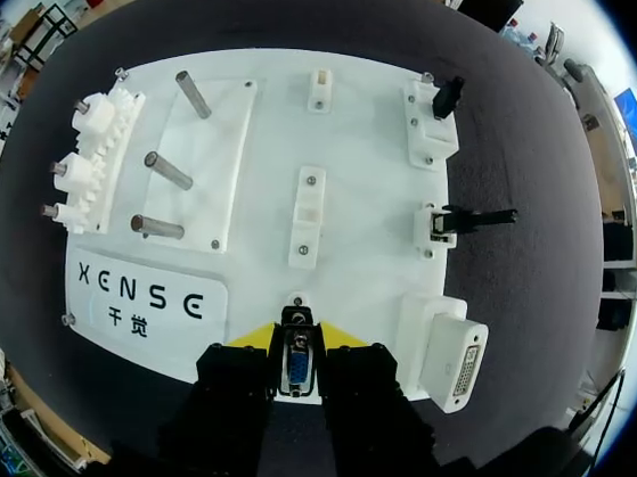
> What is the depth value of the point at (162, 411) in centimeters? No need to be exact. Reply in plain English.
The depth of the point at (162, 411) is 12 cm.
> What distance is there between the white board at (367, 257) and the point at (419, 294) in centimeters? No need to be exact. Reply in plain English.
As the crow flies, the white board at (367, 257) to the point at (419, 294) is 4 cm.
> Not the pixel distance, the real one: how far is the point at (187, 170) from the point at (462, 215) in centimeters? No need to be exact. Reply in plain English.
Measured in 3D, the distance from the point at (187, 170) to the point at (462, 215) is 16 cm.
